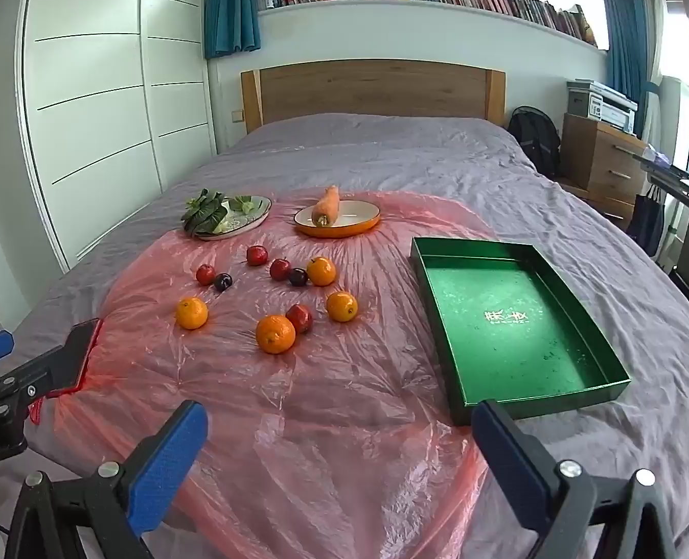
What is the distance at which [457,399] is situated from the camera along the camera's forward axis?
24.7cm

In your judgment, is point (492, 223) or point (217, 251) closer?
point (217, 251)

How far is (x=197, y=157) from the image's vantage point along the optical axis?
5.527ft

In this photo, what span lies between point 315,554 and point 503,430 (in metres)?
0.18

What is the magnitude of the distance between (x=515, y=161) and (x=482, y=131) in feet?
0.98

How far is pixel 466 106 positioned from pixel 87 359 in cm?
197.3

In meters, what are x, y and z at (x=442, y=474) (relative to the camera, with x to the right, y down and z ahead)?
(0.076, 0.146, 0.197)

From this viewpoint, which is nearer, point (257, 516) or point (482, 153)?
point (257, 516)

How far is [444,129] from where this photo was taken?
1338 mm

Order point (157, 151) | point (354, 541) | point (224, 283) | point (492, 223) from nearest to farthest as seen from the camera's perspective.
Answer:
1. point (354, 541)
2. point (224, 283)
3. point (492, 223)
4. point (157, 151)

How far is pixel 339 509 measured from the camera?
7.31 inches

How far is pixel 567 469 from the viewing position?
5.5 cm

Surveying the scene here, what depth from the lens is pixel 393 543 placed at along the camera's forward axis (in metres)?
0.16

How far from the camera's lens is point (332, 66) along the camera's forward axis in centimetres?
153.6

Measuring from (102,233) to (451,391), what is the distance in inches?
53.29

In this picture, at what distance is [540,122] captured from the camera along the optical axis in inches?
56.64

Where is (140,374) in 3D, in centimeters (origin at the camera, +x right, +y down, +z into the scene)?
(-24.2, 10.7, 30.4)

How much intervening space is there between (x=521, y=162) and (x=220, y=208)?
4.088 ft

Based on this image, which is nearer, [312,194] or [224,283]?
[224,283]

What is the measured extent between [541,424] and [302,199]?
65.3cm

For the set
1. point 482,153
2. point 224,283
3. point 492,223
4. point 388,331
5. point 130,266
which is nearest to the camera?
point 388,331

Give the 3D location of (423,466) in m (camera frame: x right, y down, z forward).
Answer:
(0.062, 0.143, 0.207)

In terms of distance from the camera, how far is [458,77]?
4.794ft
